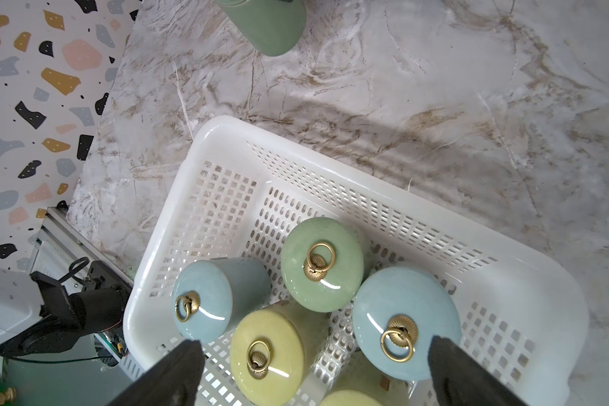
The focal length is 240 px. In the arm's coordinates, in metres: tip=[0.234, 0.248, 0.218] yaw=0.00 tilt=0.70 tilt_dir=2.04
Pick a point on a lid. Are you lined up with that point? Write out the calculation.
Lid: at (402, 297)
Going straight down, the gripper lands at: (367, 301)
Gap right in the image ≈ 0.027 m
Gap up in the image ≈ 0.004 m
Image right, in the arm's axes = (cos(yaw), sin(yaw)) = (cos(0.00), sin(0.00)) = (1.000, 0.000)
Image up, in the arm's axes = (-sin(yaw), cos(yaw)) = (0.000, 1.000)
Move = gap right × image right + gap up × image up = 0.027 × (1.000, 0.000) + 0.004 × (0.000, 1.000) = (0.027, 0.004) m
New position = tip + move = (0.234, 0.248) + (0.027, 0.004) = (0.261, 0.252) m
Length of the move = √(0.027² + 0.004²) = 0.027 m
Lined up (within 0.02 m)? 0.027 ≥ 0.02, so no
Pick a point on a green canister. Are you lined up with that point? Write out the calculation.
Green canister: at (366, 400)
Going straight down, the gripper lands at: (367, 301)
Gap right in the image ≈ -0.004 m
Gap up in the image ≈ -0.073 m
Image right, in the arm's axes = (cos(yaw), sin(yaw)) = (cos(0.00), sin(0.00)) = (1.000, 0.000)
Image up, in the arm's axes = (-sin(yaw), cos(yaw)) = (0.000, 1.000)
Move = gap right × image right + gap up × image up = -0.004 × (1.000, 0.000) + (-0.073) × (0.000, 1.000) = (-0.004, -0.073) m
New position = tip + move = (0.234, 0.248) + (-0.004, -0.073) = (0.230, 0.175) m
Length of the move = √((-0.004)² + (-0.073)²) = 0.073 m
Lined up (within 0.02 m)? 0.073 ≥ 0.02, so no
